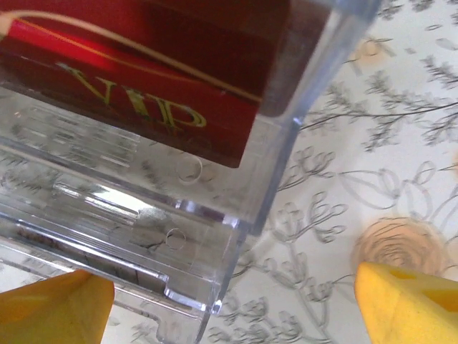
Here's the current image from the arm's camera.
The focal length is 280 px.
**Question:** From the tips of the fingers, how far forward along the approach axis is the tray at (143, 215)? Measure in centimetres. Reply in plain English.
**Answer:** The approach-axis offset between the TCP and the tray at (143, 215) is 3.1 centimetres.

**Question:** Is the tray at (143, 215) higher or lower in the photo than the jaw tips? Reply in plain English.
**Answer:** In the photo, the tray at (143, 215) appears higher than the jaw tips.

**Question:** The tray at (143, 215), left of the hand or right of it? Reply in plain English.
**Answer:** Compared with the jaws, the tray at (143, 215) is off to the left.

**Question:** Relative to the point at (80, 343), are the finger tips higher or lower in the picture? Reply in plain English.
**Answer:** The finger tips are higher in the picture.

